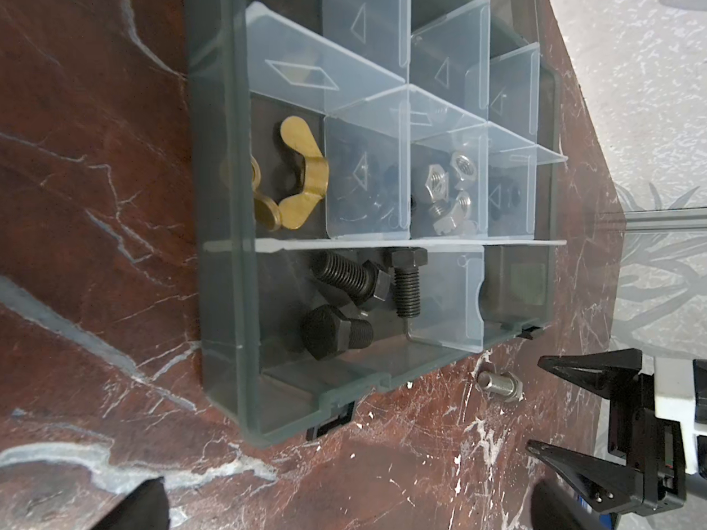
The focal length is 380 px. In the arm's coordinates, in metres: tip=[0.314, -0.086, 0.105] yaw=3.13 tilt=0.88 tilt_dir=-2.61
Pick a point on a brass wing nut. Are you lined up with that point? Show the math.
Brass wing nut: at (318, 176)
Where the gripper would land if lowered straight down: (243, 440)
Offset right in the image ≈ 0.056 m
Offset up in the image ≈ 0.095 m
Image right, in the arm's axes = (cos(yaw), sin(yaw)) = (cos(3.13), sin(3.13)) = (-1.000, 0.012)
Image up, in the arm's axes = (-sin(yaw), cos(yaw)) = (-0.012, -1.000)
Move = offset right * image right + offset up * image up = 0.056 * (-1.000, 0.012) + 0.095 * (-0.012, -1.000) = (-0.057, -0.094) m
Target = tip + move = (0.314, -0.086) + (-0.057, -0.094) = (0.257, -0.180) m
Distance to move = sqrt((-0.057)^2 + (-0.094)^2) = 0.110 m
Lined up (within 0.02 m)? 0.110 >= 0.02, so no
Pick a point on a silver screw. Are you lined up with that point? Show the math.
Silver screw: at (499, 387)
Where the gripper would land if lowered straight down: (243, 440)
Offset right in the image ≈ 0.276 m
Offset up in the image ≈ -0.051 m (measured in the arm's xy plane; from this camera angle, the point appears above the landing spot)
Image right, in the arm's axes = (cos(yaw), sin(yaw)) = (cos(3.13), sin(3.13)) = (-1.000, 0.012)
Image up, in the arm's axes = (-sin(yaw), cos(yaw)) = (-0.012, -1.000)
Move = offset right * image right + offset up * image up = 0.276 * (-1.000, 0.012) + (-0.051) * (-0.012, -1.000) = (-0.275, 0.054) m
Target = tip + move = (0.314, -0.086) + (-0.275, 0.054) = (0.039, -0.032) m
Distance to move = sqrt((-0.275)^2 + 0.054^2) = 0.280 m
Lined up (within 0.02 m)? 0.280 >= 0.02, so no
